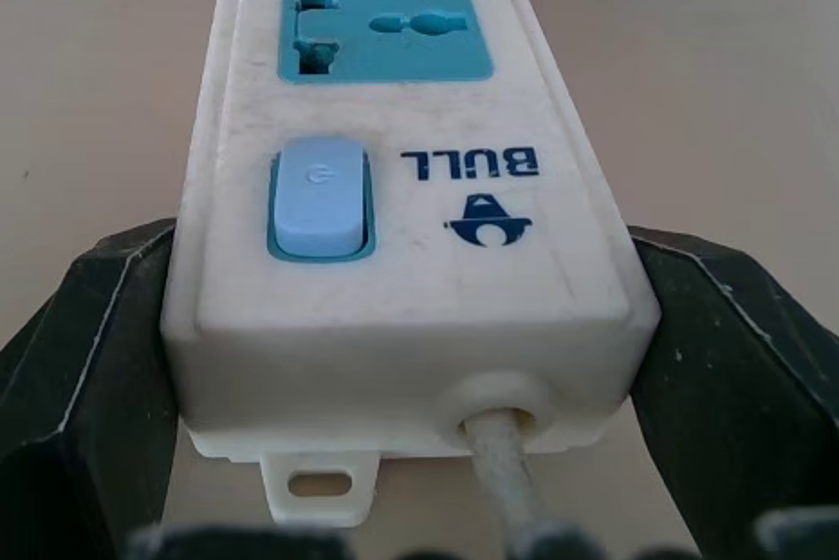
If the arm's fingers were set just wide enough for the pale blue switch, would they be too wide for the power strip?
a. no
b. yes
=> a.
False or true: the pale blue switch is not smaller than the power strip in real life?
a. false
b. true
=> a.
